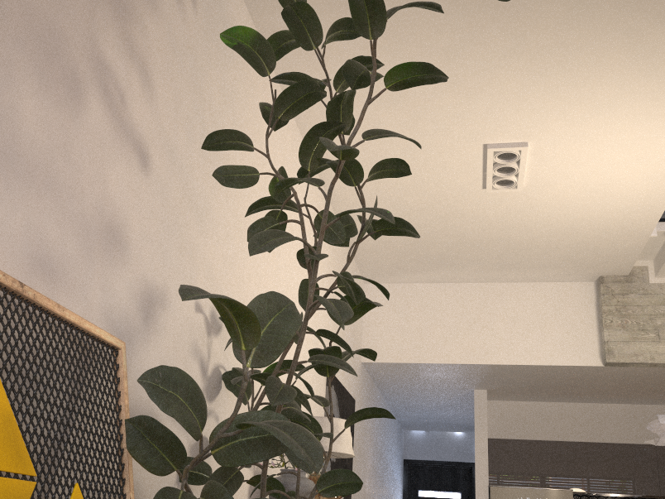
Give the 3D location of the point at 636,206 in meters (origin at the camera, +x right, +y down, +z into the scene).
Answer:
(2.26, -0.32, 5.55)

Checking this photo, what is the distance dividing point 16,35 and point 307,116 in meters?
2.89

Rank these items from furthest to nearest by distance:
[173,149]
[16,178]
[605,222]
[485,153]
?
1. [605,222]
2. [485,153]
3. [173,149]
4. [16,178]

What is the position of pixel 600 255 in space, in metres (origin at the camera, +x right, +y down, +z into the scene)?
(2.34, 0.05, 6.48)

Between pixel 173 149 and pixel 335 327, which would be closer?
pixel 173 149

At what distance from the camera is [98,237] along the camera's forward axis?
2.16m

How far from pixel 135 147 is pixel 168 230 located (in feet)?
1.21

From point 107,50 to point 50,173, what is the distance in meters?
0.52

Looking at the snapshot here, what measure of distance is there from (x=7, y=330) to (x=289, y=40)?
69.9 inches

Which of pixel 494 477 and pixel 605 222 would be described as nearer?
pixel 605 222

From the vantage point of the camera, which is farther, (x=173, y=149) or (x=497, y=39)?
(x=497, y=39)

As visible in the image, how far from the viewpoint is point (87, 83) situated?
6.94 feet

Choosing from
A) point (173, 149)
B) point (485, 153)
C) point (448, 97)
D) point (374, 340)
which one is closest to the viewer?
point (173, 149)

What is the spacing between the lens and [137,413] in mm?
2385

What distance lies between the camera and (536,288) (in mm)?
7192

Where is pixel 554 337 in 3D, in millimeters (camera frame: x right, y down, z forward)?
(2096, 830, 6985)

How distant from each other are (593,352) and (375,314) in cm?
208

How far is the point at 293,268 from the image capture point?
4.53 meters

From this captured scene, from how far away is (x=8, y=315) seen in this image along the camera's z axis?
1723 millimetres

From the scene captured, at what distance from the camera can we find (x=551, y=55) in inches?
155

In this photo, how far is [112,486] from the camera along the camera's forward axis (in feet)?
6.21

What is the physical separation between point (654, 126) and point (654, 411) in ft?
16.1

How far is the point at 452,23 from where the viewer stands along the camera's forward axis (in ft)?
12.2
